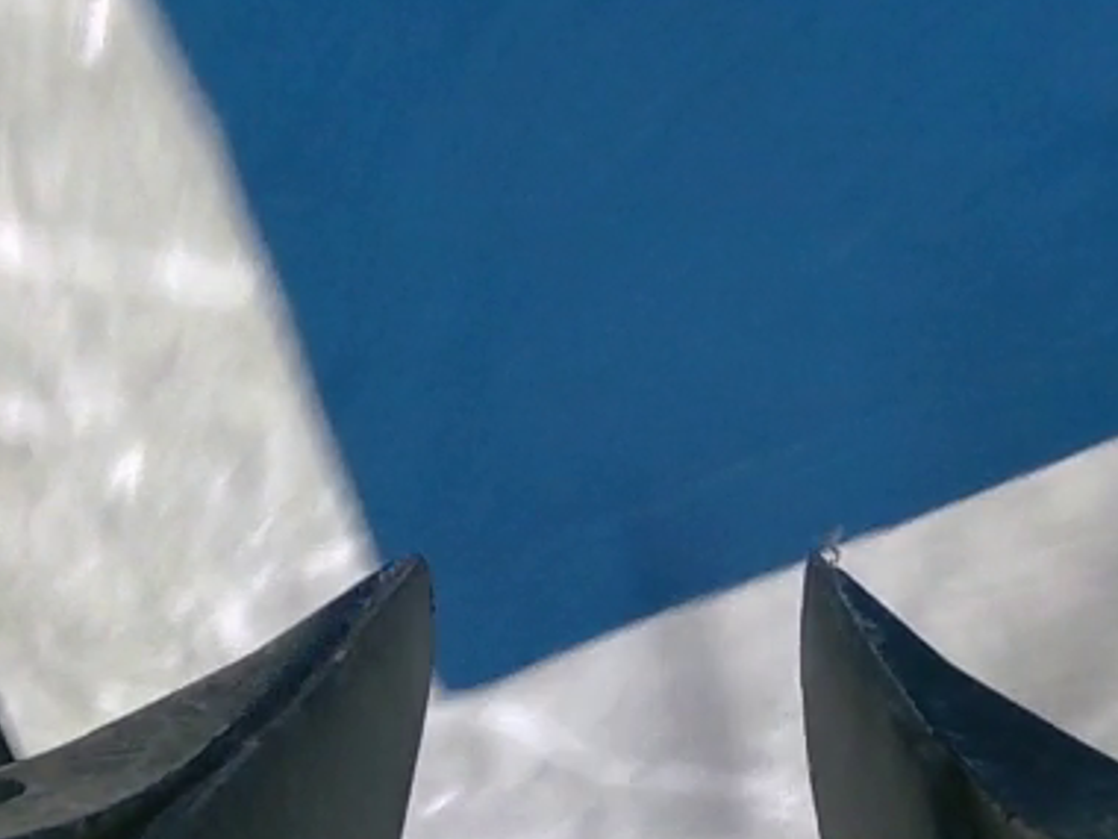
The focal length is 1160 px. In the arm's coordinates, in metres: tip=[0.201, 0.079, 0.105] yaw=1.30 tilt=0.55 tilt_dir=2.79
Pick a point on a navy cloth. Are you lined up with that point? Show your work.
Navy cloth: at (769, 145)
Going straight down, the gripper lands at: (610, 389)
Offset right in the picture ≈ 0.031 m
Offset up in the picture ≈ 0.049 m
Picture right, in the arm's axes = (cos(yaw), sin(yaw)) = (cos(1.30), sin(1.30)) = (0.267, 0.964)
Picture up, in the arm's axes = (-sin(yaw), cos(yaw)) = (-0.964, 0.267)
Move = offset right × picture right + offset up × picture up = 0.031 × (0.267, 0.964) + 0.049 × (-0.964, 0.267) = (-0.039, 0.043) m
Goal = tip + move = (0.201, 0.079) + (-0.039, 0.043) = (0.162, 0.122) m
Distance to move = √((-0.039)² + 0.043²) = 0.058 m
Lined up (within 0.02 m)? 0.058 ≥ 0.02, so no
